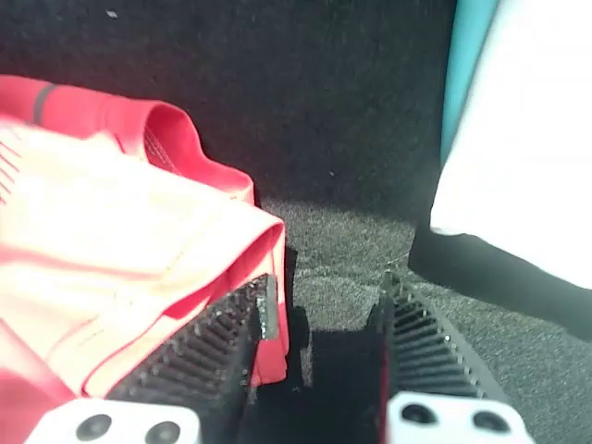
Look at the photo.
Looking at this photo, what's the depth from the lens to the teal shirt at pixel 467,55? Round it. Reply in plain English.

The depth is 6 inches.

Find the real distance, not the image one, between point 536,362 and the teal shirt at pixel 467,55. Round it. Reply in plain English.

I'd say 6 inches.

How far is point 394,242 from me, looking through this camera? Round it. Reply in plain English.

Somewhere near 8 inches.

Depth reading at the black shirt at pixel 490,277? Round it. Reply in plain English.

Roughly 8 inches from the viewpoint.

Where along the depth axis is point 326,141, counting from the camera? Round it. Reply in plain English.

The camera is 7 inches from point 326,141.

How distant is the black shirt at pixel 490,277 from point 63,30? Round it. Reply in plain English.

It's about 9 inches.

